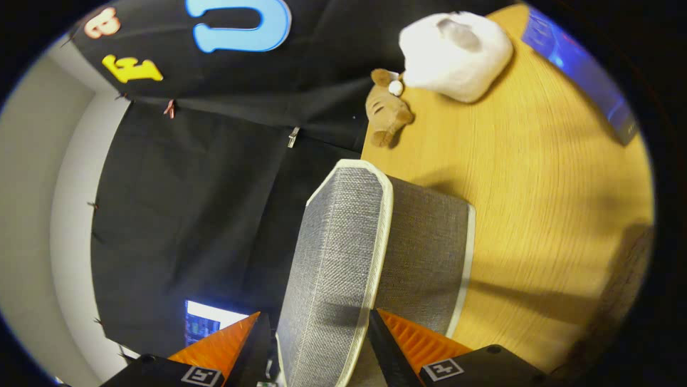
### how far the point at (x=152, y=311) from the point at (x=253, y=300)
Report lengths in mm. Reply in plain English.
In the real scene, the point at (x=152, y=311) and the point at (x=253, y=300) are separated by 614 mm, point to point.

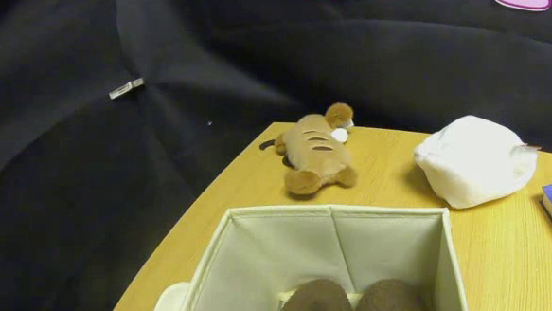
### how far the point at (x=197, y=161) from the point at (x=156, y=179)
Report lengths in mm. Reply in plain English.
In the real scene, the point at (x=197, y=161) and the point at (x=156, y=179) are separated by 150 mm, point to point.

